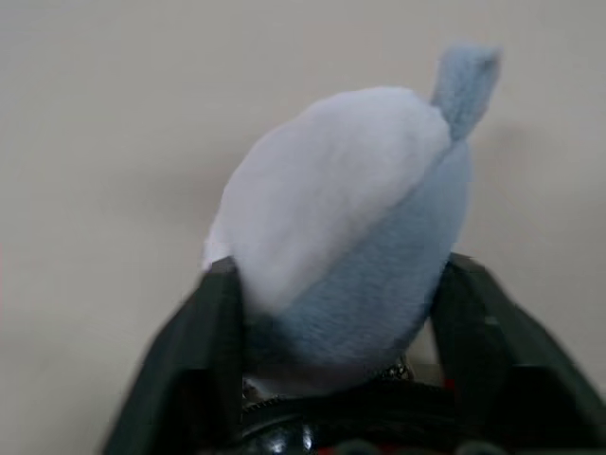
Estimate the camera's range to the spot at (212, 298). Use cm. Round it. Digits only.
7
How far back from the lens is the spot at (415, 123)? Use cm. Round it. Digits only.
7
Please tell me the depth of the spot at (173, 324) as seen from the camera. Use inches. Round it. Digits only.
3
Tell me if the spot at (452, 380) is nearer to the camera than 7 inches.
Yes.
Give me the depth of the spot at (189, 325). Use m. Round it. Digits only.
0.07
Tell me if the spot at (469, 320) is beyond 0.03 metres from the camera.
Yes.
